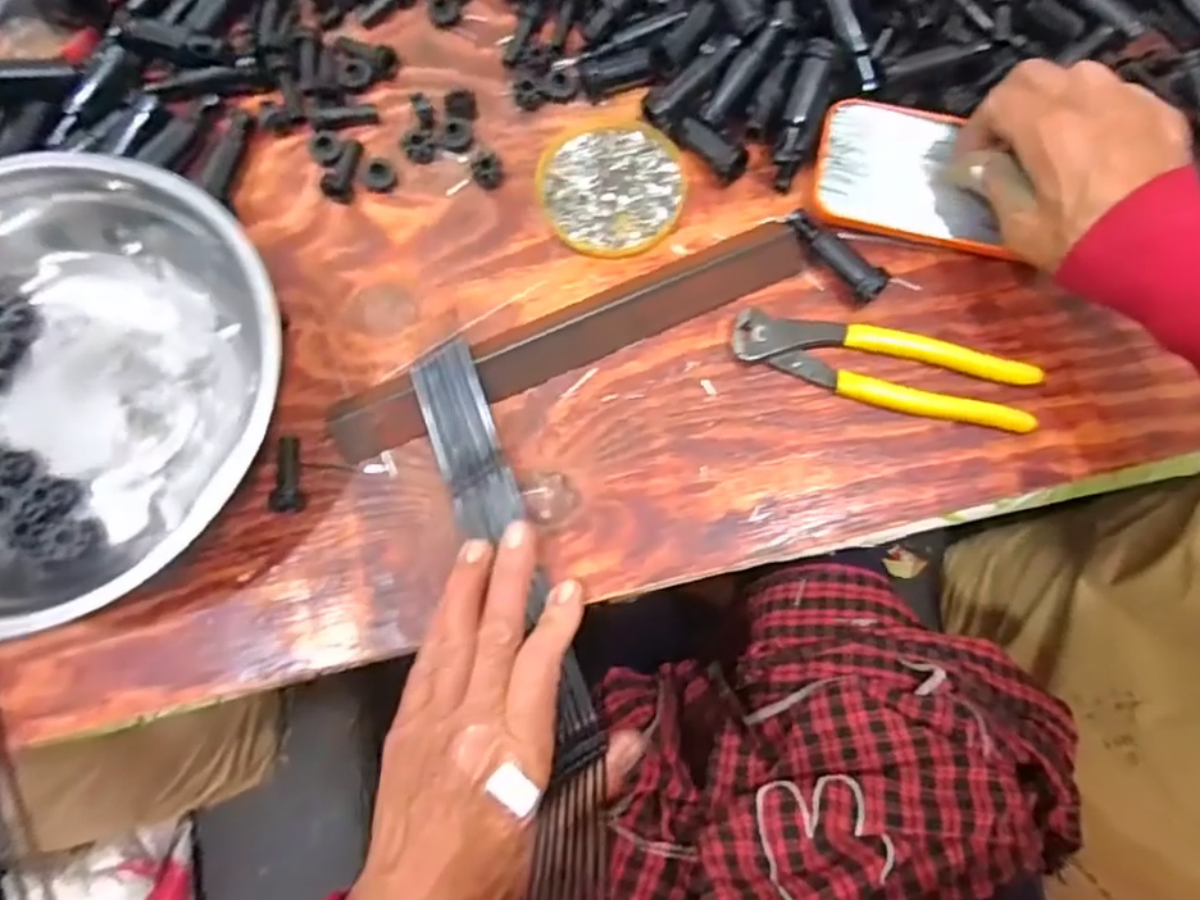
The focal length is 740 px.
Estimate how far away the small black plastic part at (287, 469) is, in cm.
37.5
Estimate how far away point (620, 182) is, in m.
0.423
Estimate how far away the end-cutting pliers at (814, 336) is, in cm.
39.9
